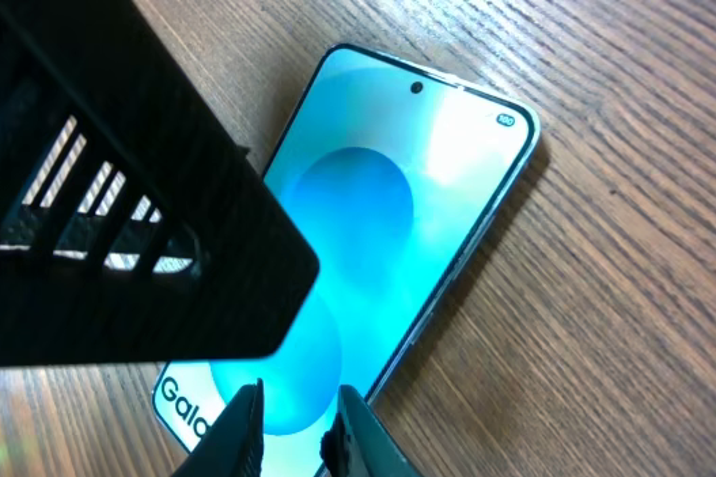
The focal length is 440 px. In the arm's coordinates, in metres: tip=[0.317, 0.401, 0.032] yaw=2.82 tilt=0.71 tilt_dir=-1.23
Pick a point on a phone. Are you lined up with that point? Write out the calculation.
Phone: at (401, 156)
Where the gripper would land if lowered vertically: (354, 378)
Error right in the image ≈ 0.016 m
Error up in the image ≈ 0.061 m
Image right, in the arm's axes = (cos(yaw), sin(yaw)) = (cos(2.82), sin(2.82)) = (-0.949, 0.316)
Image up, in the arm's axes = (-sin(yaw), cos(yaw)) = (-0.316, -0.949)
Move = error right · image right + error up · image up = 0.016 · (-0.949, 0.316) + 0.061 · (-0.316, -0.949) = (-0.034, -0.053) m
New position = tip + move = (0.317, 0.401) + (-0.034, -0.053) = (0.283, 0.348) m
Length of the move = √((-0.034)² + (-0.053)²) = 0.063 m
Lined up (within 0.02 m)? 0.063 ≥ 0.02, so no
